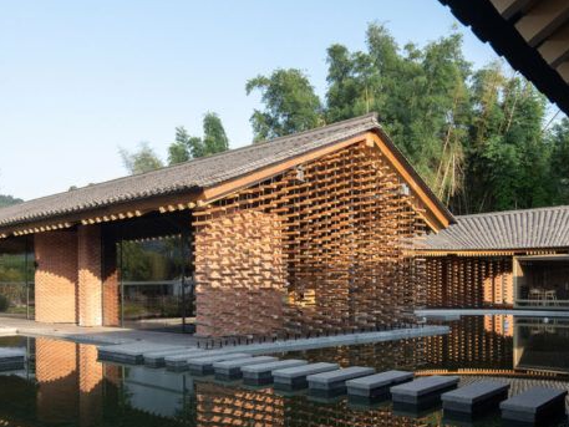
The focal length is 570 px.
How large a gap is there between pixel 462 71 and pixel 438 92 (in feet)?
9.92

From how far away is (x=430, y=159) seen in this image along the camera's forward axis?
34070mm

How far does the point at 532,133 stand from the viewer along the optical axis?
3312cm

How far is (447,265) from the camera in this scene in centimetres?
2637

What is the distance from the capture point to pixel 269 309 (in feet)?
43.6

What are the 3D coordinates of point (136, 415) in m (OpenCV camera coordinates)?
(-1.81, 2.46, 6.88)

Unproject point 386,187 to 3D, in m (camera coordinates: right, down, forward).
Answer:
(3.00, -0.76, 16.67)

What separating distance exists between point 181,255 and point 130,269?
233 centimetres

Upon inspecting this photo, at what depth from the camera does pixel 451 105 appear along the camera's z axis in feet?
111

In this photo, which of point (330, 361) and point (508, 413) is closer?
point (508, 413)

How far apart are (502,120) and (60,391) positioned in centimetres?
3121

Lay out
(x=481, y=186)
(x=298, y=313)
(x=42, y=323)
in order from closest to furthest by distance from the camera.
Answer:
(x=298, y=313) → (x=42, y=323) → (x=481, y=186)

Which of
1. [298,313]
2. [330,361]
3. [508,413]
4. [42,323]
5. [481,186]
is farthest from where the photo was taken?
[481,186]

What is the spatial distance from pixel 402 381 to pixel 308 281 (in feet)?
21.3

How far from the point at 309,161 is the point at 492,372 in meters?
6.81

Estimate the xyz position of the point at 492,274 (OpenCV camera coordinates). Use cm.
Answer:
(965, 284, 2618)

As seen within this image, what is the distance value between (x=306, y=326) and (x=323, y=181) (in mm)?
3760

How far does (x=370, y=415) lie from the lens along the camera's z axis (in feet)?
22.4

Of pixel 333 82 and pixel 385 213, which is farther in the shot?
pixel 333 82

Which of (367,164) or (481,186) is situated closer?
(367,164)

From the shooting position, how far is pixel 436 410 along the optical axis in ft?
23.3

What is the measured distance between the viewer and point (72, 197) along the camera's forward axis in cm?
2126

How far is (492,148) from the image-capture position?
33.6 m
